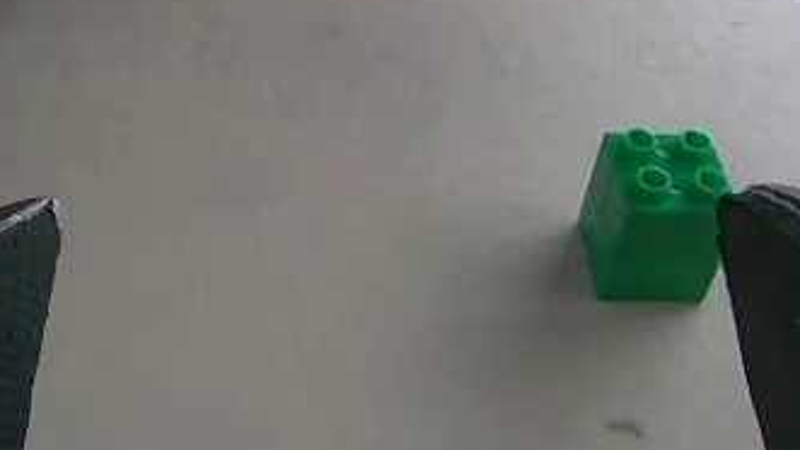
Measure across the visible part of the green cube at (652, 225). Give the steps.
Real span ≈ 4.7 cm
Opposite edges: (648, 301), (657, 134)
Apparent span = √((657 − 648)² + (301 − 134)²) = 167 px
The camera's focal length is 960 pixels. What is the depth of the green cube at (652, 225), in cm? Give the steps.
Distance = focal length × real span ÷ apparent span = 960 × 4.7 ÷ 167 = 27.0 cm
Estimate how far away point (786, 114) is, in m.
0.331
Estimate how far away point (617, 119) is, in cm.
32.8
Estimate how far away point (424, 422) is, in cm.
23.7
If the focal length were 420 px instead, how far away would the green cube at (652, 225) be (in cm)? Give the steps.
Distance = focal length × real span ÷ apparent span = 420 × 4.7 ÷ 167 = 11.8 cm
